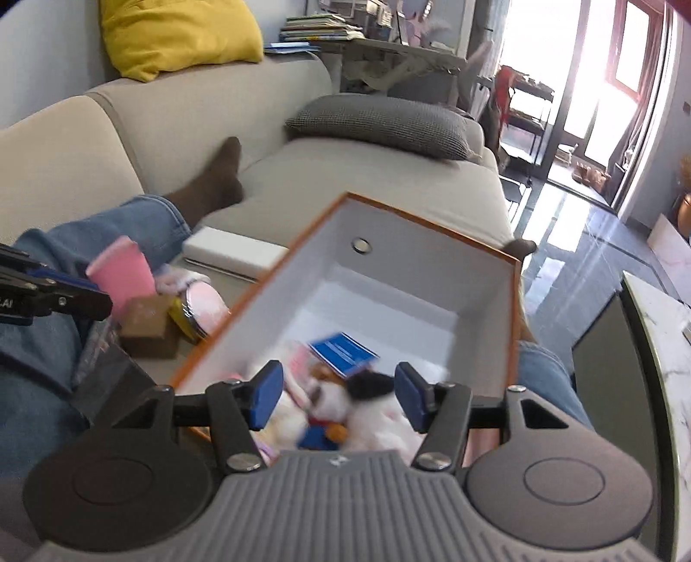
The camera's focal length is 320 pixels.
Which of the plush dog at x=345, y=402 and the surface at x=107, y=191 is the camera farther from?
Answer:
the surface at x=107, y=191
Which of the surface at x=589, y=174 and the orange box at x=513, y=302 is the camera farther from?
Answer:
the surface at x=589, y=174
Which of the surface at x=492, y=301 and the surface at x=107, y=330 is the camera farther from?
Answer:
the surface at x=492, y=301
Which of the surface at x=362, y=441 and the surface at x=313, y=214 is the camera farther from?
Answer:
the surface at x=313, y=214
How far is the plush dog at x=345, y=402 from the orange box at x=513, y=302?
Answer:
18.4 centimeters
